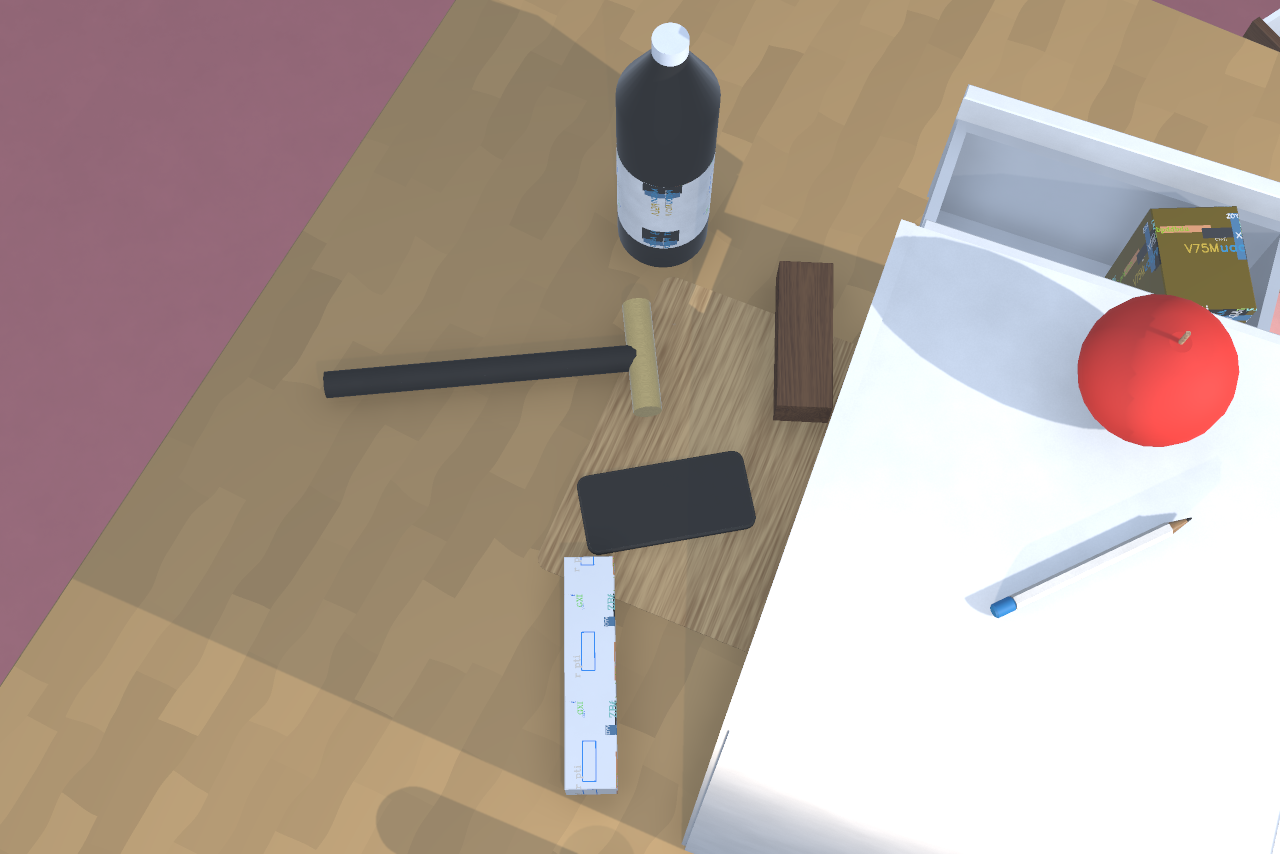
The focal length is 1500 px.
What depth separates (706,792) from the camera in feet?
2.95

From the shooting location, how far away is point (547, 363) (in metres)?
1.39

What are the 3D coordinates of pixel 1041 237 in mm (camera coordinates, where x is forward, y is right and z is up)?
(1117, 299, 141)

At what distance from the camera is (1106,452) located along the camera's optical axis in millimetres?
756

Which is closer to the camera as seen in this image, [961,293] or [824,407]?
[961,293]

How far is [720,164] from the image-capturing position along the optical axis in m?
1.50

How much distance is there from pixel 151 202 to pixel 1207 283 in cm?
182.6

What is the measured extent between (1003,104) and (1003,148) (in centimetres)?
3.5

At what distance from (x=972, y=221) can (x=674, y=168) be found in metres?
0.28

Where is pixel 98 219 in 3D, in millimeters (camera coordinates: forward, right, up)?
(2360, -851, 326)

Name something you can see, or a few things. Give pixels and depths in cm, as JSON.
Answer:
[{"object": "box", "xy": [590, 676], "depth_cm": 127.8}, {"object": "phone", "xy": [665, 502], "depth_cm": 136.2}]

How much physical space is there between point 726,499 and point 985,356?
0.61 metres

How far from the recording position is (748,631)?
1.33 m

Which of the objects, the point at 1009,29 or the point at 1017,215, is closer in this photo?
the point at 1017,215

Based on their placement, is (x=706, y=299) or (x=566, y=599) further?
(x=706, y=299)

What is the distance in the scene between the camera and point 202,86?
2.45 metres

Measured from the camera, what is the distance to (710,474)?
1.37m

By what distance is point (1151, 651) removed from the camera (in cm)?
72.1
